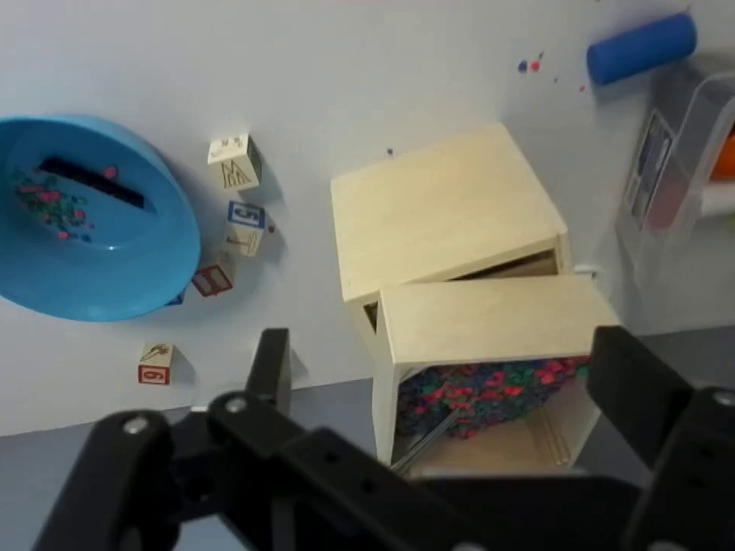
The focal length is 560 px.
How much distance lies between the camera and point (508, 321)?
314 mm

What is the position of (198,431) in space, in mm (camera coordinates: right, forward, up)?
(-34, 112, -32)

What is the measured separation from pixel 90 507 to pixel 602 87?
0.430 meters

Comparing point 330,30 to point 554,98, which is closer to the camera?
point 330,30

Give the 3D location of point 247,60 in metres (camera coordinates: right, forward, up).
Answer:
(-0.081, 0.376, 0.145)

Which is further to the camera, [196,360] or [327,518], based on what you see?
[196,360]

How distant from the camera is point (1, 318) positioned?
51.4 cm

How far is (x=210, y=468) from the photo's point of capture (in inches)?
4.38

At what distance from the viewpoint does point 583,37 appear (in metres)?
0.390

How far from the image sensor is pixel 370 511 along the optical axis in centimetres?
7.9

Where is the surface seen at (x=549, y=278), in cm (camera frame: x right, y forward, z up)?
(10.8, 34.3, -0.2)

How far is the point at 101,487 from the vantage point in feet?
0.290

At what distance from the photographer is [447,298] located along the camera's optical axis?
32.6cm

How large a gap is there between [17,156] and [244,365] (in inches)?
11.66

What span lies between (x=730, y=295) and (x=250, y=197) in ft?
1.631

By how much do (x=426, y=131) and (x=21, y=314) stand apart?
40.7cm

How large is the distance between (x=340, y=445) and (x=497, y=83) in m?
0.366

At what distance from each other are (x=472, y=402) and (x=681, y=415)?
0.275 m

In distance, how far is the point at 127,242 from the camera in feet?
1.515

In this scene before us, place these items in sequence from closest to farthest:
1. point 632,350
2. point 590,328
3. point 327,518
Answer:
point 327,518 → point 632,350 → point 590,328

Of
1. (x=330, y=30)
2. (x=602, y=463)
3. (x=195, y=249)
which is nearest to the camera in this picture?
(x=330, y=30)

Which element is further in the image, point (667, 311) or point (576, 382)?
point (667, 311)

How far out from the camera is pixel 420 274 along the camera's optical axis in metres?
0.336
